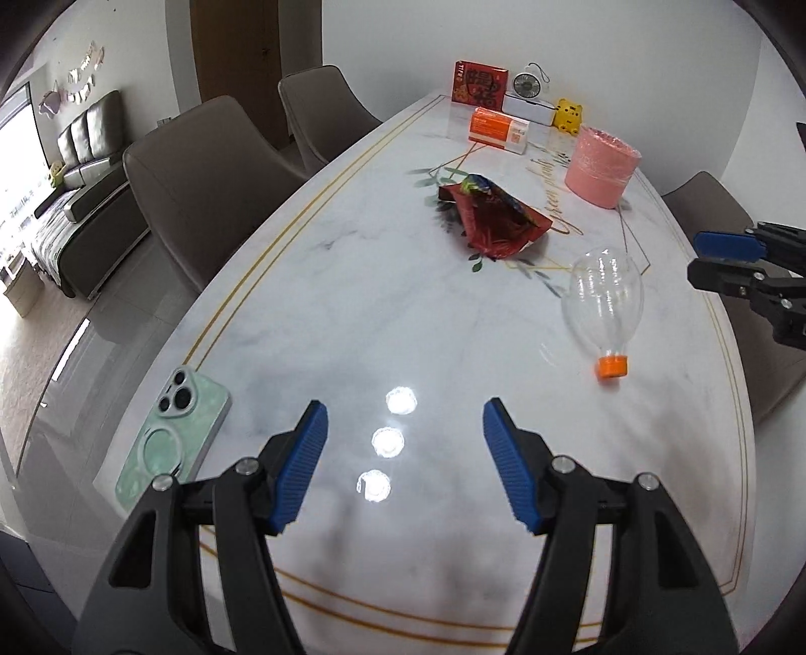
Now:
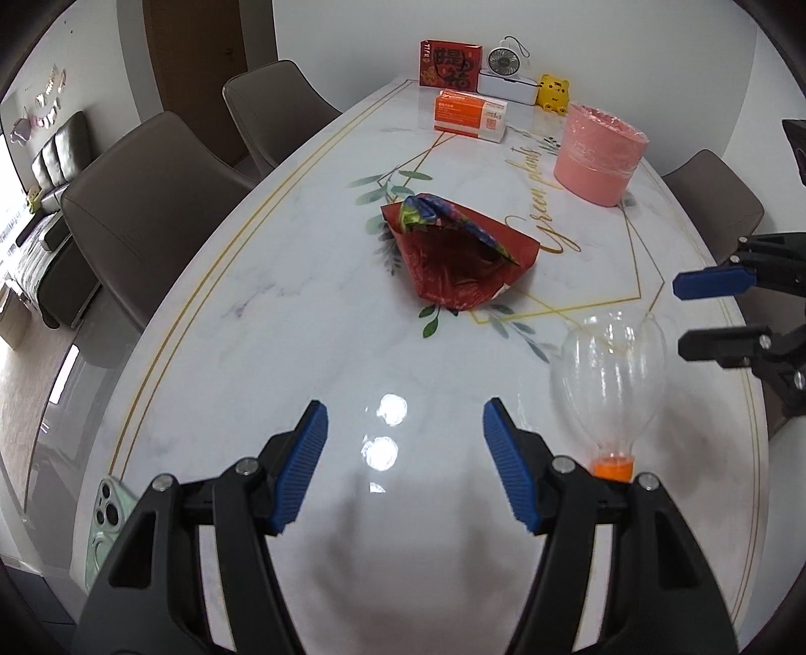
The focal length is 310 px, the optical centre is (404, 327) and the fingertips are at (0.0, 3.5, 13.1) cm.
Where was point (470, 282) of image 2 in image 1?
[504, 241]
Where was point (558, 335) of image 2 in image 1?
[567, 281]
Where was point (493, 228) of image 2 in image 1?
[522, 204]
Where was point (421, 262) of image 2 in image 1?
[476, 218]
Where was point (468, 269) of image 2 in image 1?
[503, 232]
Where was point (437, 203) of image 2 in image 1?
[488, 180]
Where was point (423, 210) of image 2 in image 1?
[480, 183]
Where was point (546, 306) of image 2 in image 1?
[557, 264]
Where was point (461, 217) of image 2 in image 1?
[502, 191]
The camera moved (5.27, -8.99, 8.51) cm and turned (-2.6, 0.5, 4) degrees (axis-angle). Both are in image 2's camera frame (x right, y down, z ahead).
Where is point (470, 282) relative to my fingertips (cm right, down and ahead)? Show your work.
In image 1: (504, 241)
Lens distortion: too large to triangulate
Depth by eye ≈ 26.0 cm
Right of the camera = (x − centre x) × depth ÷ focal length = (470 − 404) × 26.0 ÷ 310 = 5.5 cm
Down from the camera = (y − centre y) × depth ÷ focal length = (282 − 327) × 26.0 ÷ 310 = -3.8 cm
From the fingertips = (right, down, depth) − fingertips = (5.5, -3.8, 26.0) − (0.0, 3.5, 13.1) = (5.5, -7.3, 12.9) cm
Would closing now pinch that exact spot? no
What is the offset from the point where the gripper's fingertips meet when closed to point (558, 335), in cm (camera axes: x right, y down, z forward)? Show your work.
In image 1: (567, 281)
Lens distortion: too large to triangulate
Depth by eye ≈ 25.0 cm
Right of the camera ≈ 13.7 cm
Down from the camera ≈ 0.7 cm
From the fingertips = (right, down, depth) − fingertips = (13.7, 0.7, 25.0) − (0.0, 3.5, 13.1) = (13.7, -2.8, 11.9) cm
Would closing now pinch that exact spot? no
